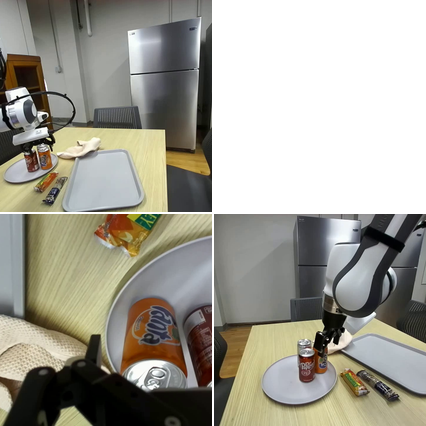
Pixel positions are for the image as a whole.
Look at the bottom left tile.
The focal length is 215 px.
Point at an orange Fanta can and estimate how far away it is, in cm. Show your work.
Pixel: (153, 331)
Endpoints: (123, 346), (180, 341)
Span in pixels = √((180 - 123)² + (346 - 341)²) = 57 px
Real span ≈ 5.2 cm
Distance = focal length × real span / span in pixels = 215 × 5.2 / 57 = 19.6 cm
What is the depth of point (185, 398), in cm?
8.9
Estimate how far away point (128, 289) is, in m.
0.239
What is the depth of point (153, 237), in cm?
21.8
